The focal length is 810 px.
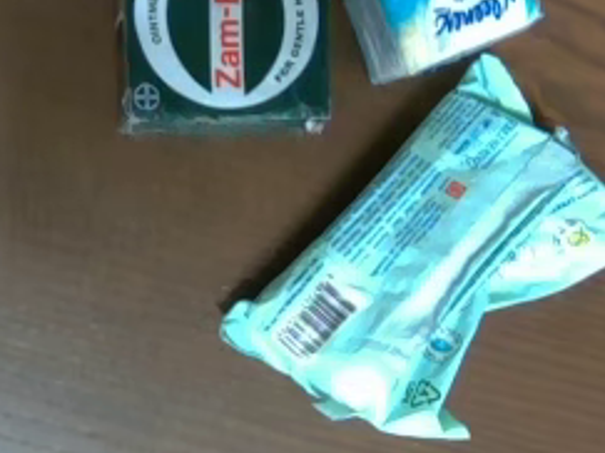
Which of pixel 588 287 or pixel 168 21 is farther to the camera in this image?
pixel 588 287

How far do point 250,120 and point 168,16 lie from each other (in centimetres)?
3.9

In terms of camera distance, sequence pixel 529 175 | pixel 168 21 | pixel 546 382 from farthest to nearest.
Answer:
pixel 546 382 → pixel 529 175 → pixel 168 21

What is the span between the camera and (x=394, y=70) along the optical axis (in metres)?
0.258

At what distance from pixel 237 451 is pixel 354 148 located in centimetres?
10.8

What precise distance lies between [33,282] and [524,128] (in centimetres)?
15.9

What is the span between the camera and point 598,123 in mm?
308

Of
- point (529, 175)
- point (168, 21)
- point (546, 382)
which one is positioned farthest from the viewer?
point (546, 382)

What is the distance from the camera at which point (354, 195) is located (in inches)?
11.00

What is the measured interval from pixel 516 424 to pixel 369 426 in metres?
0.054

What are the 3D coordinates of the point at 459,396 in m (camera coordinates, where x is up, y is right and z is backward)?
(-0.059, 0.052, -0.290)

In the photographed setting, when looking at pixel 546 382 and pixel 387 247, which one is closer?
pixel 387 247

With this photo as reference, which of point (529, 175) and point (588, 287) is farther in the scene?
point (588, 287)

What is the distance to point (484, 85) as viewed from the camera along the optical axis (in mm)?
275

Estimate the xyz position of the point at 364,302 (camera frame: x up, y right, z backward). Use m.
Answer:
(-0.023, 0.017, -0.248)

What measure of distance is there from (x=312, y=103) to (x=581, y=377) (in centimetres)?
14.2

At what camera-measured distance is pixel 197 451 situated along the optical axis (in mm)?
261

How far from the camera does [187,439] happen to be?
0.852ft

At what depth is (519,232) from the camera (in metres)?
0.253

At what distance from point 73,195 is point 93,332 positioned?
0.044 m

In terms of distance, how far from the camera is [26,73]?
246 mm

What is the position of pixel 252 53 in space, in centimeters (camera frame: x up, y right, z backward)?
(5.1, -1.6, -24.5)

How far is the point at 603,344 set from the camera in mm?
307
